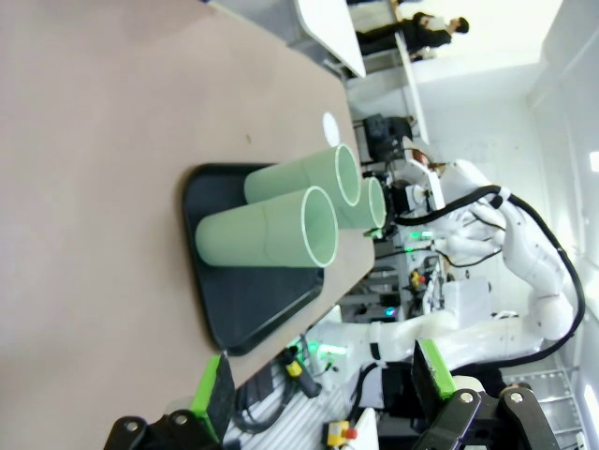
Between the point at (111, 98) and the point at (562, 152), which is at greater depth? point at (562, 152)
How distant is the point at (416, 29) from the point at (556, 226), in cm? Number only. 327
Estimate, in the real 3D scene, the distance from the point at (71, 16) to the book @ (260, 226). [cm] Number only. Not in the image.
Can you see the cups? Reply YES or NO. YES.
